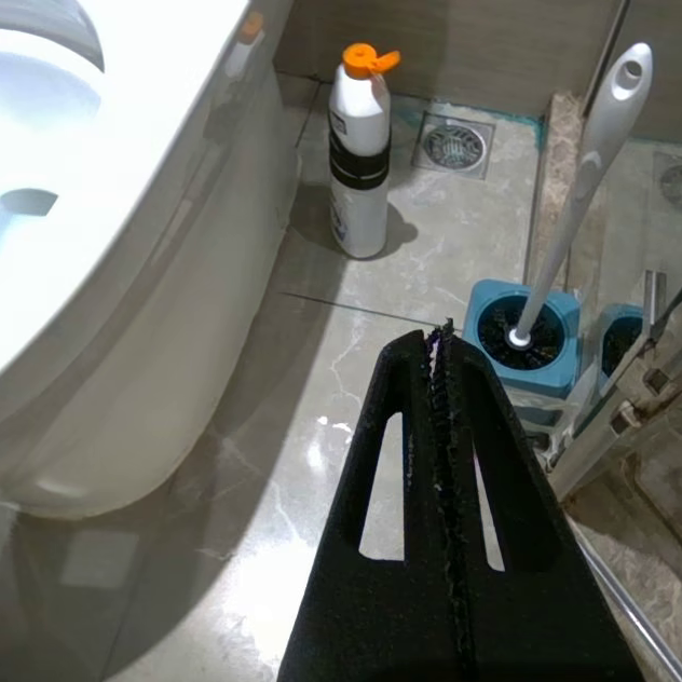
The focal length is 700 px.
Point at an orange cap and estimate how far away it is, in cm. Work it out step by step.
Position in the image: (365, 66)
Opposite edges: (343, 60), (399, 60)
Size in the image = 399 - 343 = 56 px
Real size ~ 5.0 cm
Depth = focal length * real size / size in the image = 700 * 5.0 / 56 = 62.5 cm
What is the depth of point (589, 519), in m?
0.629
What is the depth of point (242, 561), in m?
0.675
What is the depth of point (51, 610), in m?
0.662
